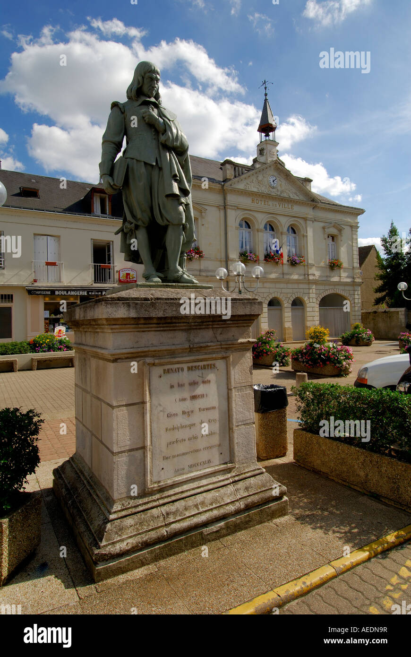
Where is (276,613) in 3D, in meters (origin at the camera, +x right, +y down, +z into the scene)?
(0.47, 1.88, 2.33)

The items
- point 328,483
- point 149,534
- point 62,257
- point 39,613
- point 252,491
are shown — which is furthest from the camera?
point 62,257

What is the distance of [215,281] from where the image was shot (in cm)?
2286

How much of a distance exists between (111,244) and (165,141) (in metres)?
19.5

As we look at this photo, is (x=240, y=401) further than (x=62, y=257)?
No

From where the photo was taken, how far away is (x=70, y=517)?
130 inches

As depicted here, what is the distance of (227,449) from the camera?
3459 mm

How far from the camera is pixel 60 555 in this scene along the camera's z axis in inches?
115

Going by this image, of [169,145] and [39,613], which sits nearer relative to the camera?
[39,613]

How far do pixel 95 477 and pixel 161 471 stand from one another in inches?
28.6

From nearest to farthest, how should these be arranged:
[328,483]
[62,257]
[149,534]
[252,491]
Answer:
[149,534] → [252,491] → [328,483] → [62,257]

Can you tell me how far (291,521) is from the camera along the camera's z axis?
3.33m

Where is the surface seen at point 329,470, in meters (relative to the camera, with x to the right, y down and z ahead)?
(1.49, 1.70, 4.25)

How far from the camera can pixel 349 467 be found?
3994 mm

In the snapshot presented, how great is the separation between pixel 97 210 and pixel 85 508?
21.4 metres

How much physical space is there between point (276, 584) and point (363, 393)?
2358 millimetres

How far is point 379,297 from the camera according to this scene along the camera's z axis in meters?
35.8

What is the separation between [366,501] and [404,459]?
1.91 ft

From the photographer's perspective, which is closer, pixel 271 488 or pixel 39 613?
pixel 39 613

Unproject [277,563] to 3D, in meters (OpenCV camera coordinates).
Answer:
(0.56, 1.82, 2.74)

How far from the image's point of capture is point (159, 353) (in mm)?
3061

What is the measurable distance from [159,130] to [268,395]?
12.0 ft

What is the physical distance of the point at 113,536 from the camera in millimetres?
2686
